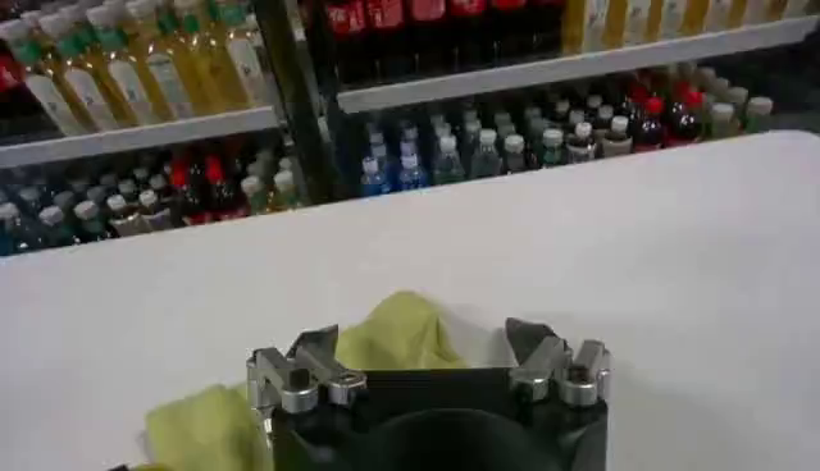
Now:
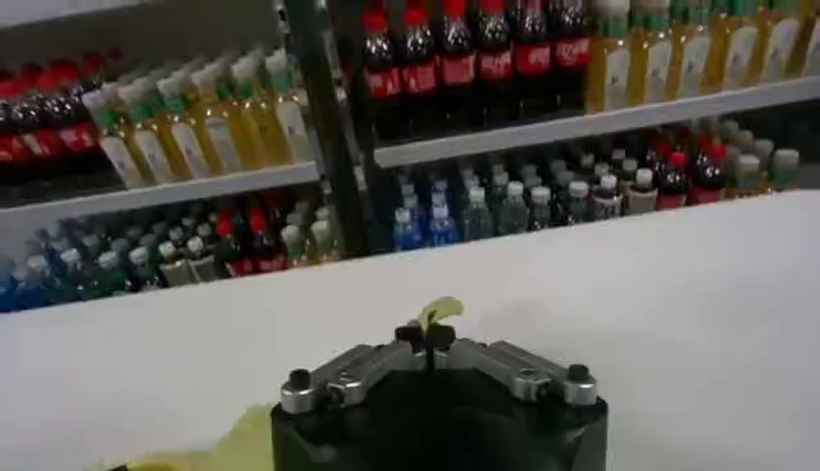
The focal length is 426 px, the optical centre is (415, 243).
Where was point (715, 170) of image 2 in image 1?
[690, 119]
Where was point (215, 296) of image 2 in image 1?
[154, 252]
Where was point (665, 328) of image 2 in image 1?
[642, 279]
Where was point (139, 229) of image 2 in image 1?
[84, 182]
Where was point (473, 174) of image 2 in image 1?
[444, 121]
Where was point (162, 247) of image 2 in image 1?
[111, 201]
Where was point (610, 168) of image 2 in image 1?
[585, 115]
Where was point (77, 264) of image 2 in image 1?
[16, 219]
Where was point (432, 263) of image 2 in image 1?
[395, 212]
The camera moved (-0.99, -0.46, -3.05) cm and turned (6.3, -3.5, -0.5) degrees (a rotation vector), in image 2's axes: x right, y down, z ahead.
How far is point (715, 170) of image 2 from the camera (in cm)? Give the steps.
Match in image 1: (690, 119)
Lens distortion: small
Without the rotation = (690, 119) rotated by (-6.3, 3.5, 0.5) degrees = (722, 167)
Shift in x = 722 − 715 = 7 px, too small to triangulate
Depth ≈ 86.7 cm
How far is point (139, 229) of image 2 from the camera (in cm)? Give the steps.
Match in image 1: (84, 182)
Lens distortion: small
Without the rotation = (84, 182) rotated by (-6.3, 3.5, 0.5) degrees = (127, 228)
Shift in x = 127 − 139 = -12 px
Pixels from centre = 127 − 415 = -288 px
Depth = (focal length × move right − pixels from centre × move ahead) / shift = (426 × (-0.99) − (-288) × (-3.05)) / (-12) = (-421.74 − 878.4) / (-12) = -1300.14 / (-12) = 108.3 cm
